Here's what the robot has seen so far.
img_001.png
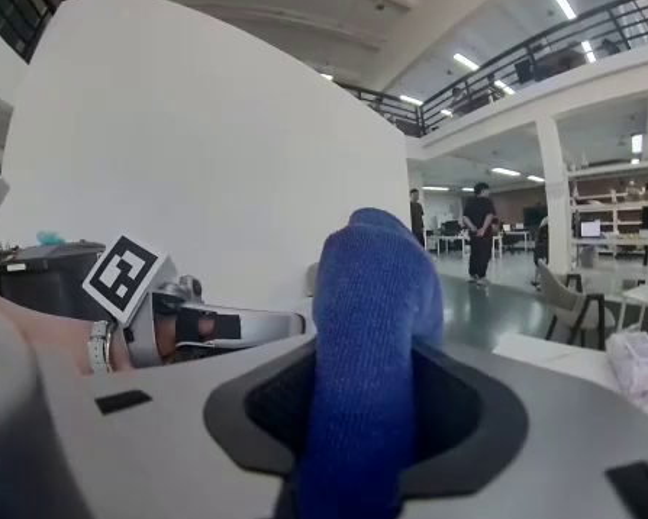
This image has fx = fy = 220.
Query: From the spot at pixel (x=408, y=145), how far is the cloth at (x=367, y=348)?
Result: The real-world distance between the spot at pixel (x=408, y=145) and the cloth at (x=367, y=348) is approximately 14.6 feet.
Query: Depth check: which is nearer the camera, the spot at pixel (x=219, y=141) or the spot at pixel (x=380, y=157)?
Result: The spot at pixel (x=219, y=141) and the spot at pixel (x=380, y=157) differ in depth, and the closer of them is the spot at pixel (x=219, y=141).
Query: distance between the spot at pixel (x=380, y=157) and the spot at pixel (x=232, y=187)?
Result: Between the spot at pixel (x=380, y=157) and the spot at pixel (x=232, y=187), the distance is 4.4 feet.
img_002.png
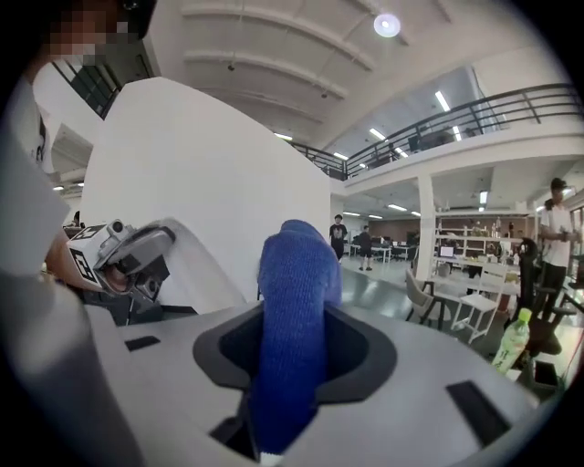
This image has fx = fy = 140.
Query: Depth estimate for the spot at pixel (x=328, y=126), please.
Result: Looking through the camera, the spot at pixel (x=328, y=126) is about 16.1 feet away.
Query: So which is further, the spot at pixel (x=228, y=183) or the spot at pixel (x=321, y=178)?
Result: From the camera's viewpoint, the farther of the spot at pixel (x=228, y=183) and the spot at pixel (x=321, y=178) is the spot at pixel (x=321, y=178).
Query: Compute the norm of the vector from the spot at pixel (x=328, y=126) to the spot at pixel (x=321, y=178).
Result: A string stretched from the spot at pixel (x=328, y=126) to the spot at pixel (x=321, y=178) would measure 15.5 feet.
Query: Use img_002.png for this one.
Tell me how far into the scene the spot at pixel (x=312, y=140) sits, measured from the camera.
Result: Seen from the camera, the spot at pixel (x=312, y=140) lies at a depth of 20.0 feet.
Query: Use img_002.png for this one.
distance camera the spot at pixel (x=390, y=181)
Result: In camera coordinates, the spot at pixel (x=390, y=181) has a depth of 9.1 feet.
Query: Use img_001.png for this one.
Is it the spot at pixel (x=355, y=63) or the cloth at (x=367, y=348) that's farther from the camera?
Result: Between the cloth at (x=367, y=348) and the spot at pixel (x=355, y=63), the one that lies farther from the camera is the spot at pixel (x=355, y=63).
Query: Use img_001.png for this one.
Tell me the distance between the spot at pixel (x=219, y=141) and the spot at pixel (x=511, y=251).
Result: The distance from the spot at pixel (x=219, y=141) to the spot at pixel (x=511, y=251) is 26.5 feet.
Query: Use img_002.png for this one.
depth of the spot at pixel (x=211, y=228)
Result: By my estimate, the spot at pixel (x=211, y=228) is 4.8 feet from the camera.
